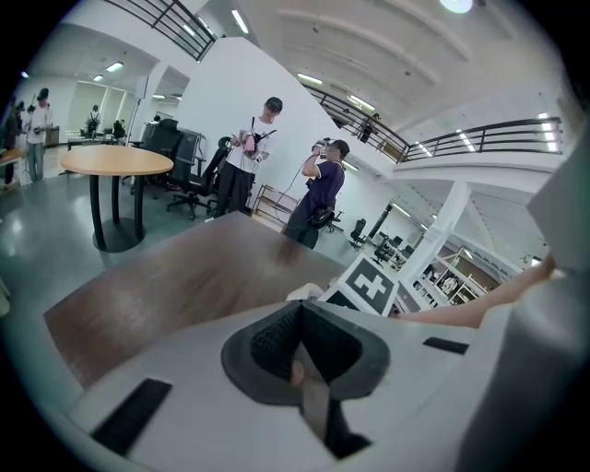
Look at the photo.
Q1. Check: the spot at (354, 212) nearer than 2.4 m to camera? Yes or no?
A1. no

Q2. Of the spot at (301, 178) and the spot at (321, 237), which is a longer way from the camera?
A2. spot at (321, 237)

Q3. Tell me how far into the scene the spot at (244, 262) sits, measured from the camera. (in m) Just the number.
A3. 0.41

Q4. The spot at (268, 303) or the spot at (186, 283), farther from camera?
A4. spot at (268, 303)

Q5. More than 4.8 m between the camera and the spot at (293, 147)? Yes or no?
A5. no

